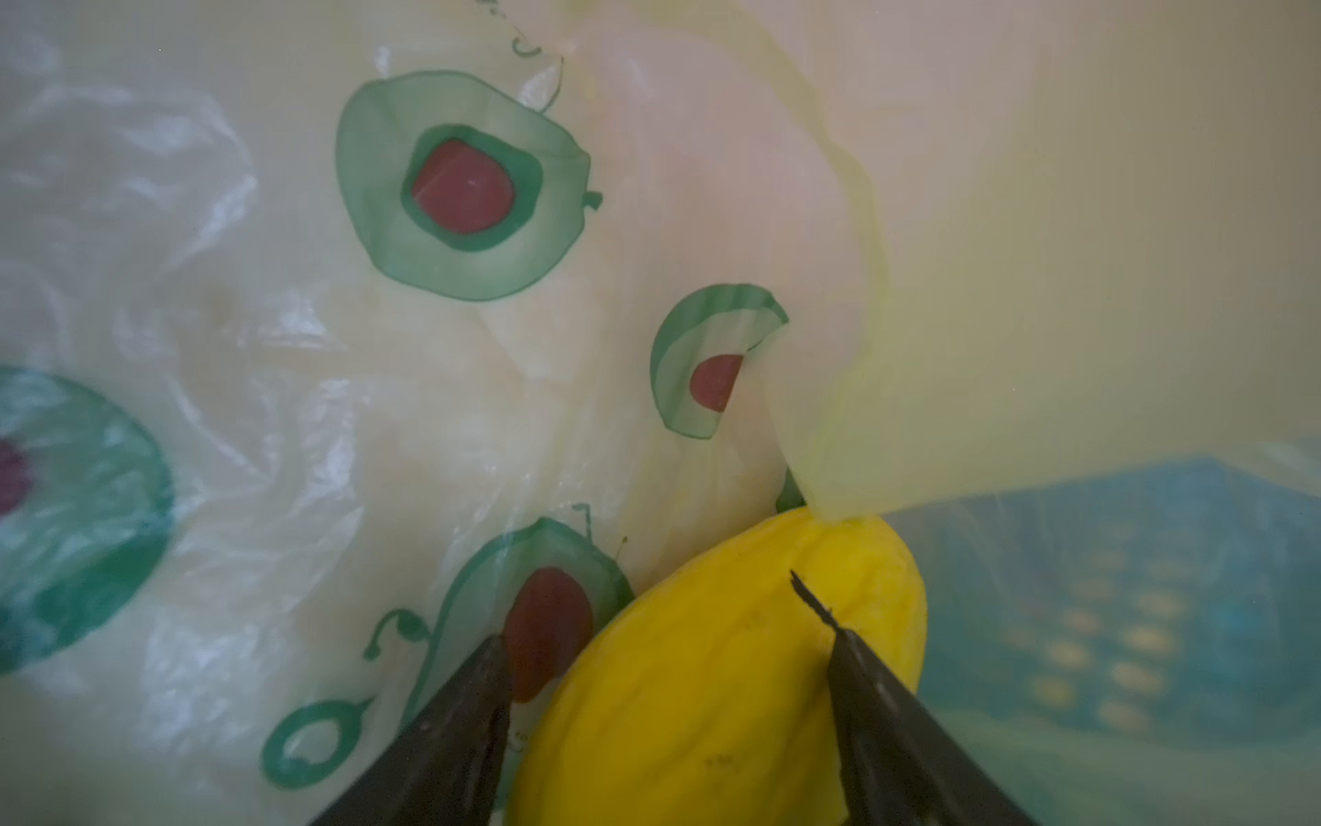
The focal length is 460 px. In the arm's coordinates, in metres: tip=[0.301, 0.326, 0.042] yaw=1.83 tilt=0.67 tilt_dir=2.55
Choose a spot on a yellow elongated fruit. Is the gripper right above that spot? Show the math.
Yellow elongated fruit: pixel (685, 732)
Spot straight below the gripper: (661, 657)
Error right in the picture ≈ -0.002 m
Error up in the picture ≈ -0.005 m
Picture right, in the arm's axes = (cos(yaw), sin(yaw)) = (cos(1.83), sin(1.83)) = (-0.256, 0.967)
Picture up, in the arm's axes = (-sin(yaw), cos(yaw)) = (-0.967, -0.256)
Move = error right × picture right + error up × picture up = -0.002 × (-0.256, 0.967) + (-0.005) × (-0.967, -0.256) = (0.005, -0.001) m
Goal = tip + move = (0.301, 0.326) + (0.005, -0.001) = (0.306, 0.325) m
Length of the move = √(0.005² + (-0.001)²) = 0.005 m
Lined up (within 0.02 m)? 0.005 < 0.02, so yes
